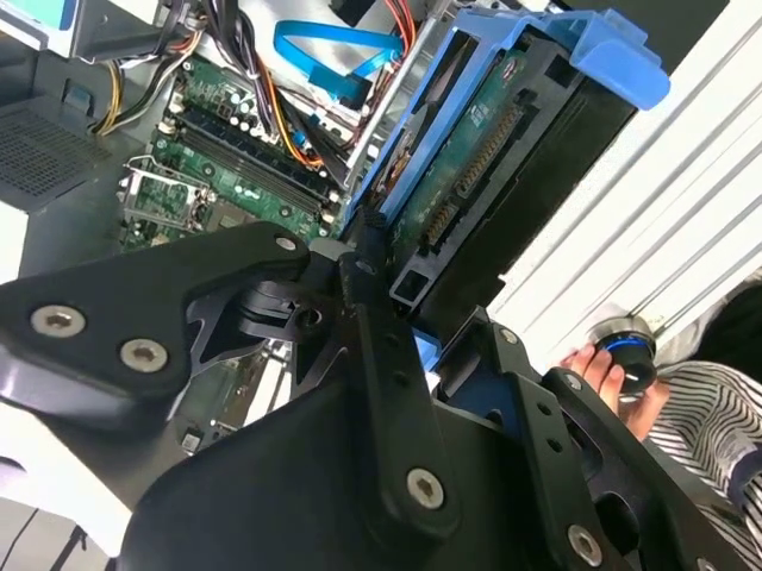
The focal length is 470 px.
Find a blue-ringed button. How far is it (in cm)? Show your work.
Location: (626, 350)
Endpoints: (610, 317), (649, 384)
Apparent span = √((649 - 610)² + (384 - 317)²) = 78 px
Real span ≈ 7.4 cm
Distance from the camera = focal length × real span / apparent span = 470 × 7.4 / 78 = 44.6 cm
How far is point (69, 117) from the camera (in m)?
0.386
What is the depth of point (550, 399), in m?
0.097
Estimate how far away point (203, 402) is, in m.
0.421
